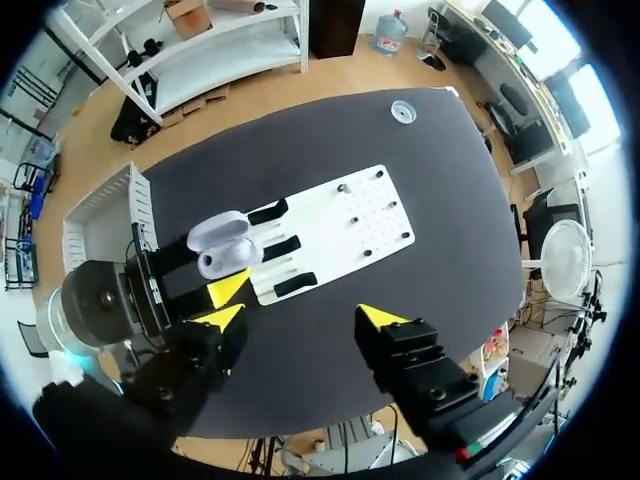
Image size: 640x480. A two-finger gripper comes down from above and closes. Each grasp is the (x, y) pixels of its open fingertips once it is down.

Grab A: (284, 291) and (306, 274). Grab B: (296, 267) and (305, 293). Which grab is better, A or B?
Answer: B

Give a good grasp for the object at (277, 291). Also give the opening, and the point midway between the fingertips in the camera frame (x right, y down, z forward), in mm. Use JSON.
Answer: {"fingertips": [[290, 270], [300, 294]], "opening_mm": 43, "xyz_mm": [-20, 80, 335]}

